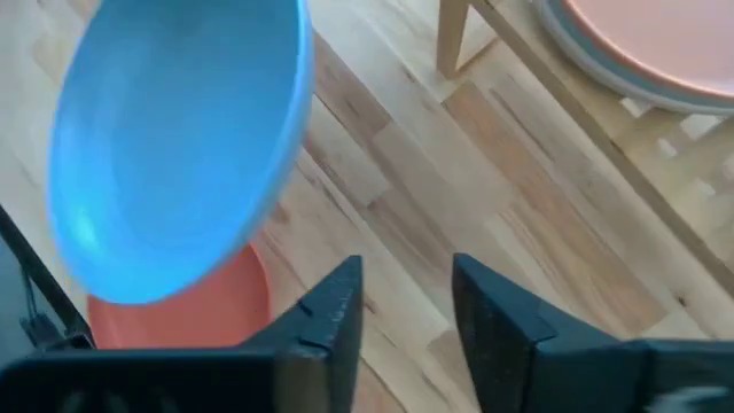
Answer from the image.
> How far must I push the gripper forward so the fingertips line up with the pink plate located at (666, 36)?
85 mm
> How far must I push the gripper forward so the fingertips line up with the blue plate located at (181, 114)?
112 mm
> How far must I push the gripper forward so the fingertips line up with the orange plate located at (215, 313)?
228 mm
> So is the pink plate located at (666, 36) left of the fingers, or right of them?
Right
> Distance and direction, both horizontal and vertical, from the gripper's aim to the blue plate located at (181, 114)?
Left 116 mm, up 33 mm
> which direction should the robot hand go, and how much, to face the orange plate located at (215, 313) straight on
Left 178 mm, down 185 mm
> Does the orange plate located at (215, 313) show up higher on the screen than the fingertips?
No
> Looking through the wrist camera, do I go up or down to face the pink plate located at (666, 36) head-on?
Up
